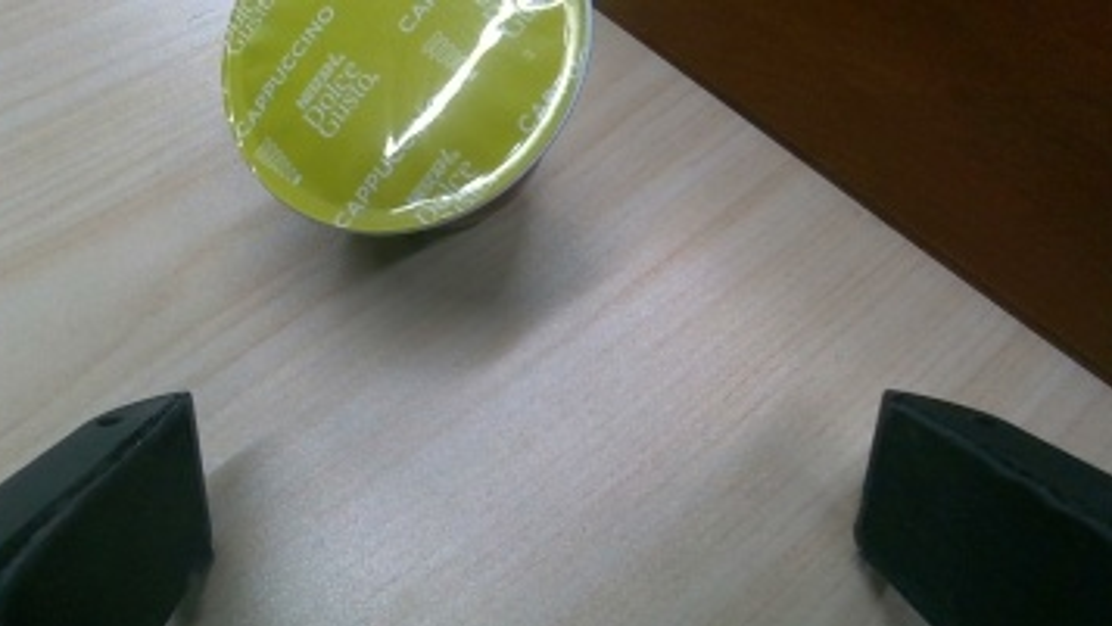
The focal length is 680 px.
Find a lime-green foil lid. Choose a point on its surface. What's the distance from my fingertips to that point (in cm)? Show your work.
Where the fingertips would meet: at (525, 412), depth ≈ 11.2 cm
Lime-green foil lid: at (406, 104), depth ≈ 9.1 cm
Forward = object depth - fingertip depth = 9.1 - 11.2 = -2.1 cm
Right of the fingertips ≈ -1.8 cm
Down from the fingertips ≈ -4.3 cm
Distance = √(forward² + right² + down²) = √((-2.1)² + (-1.8)² + (-4.3)²) = 5.1 cm
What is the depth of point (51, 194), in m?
0.127
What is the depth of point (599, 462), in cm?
10.3
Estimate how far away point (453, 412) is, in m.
0.107
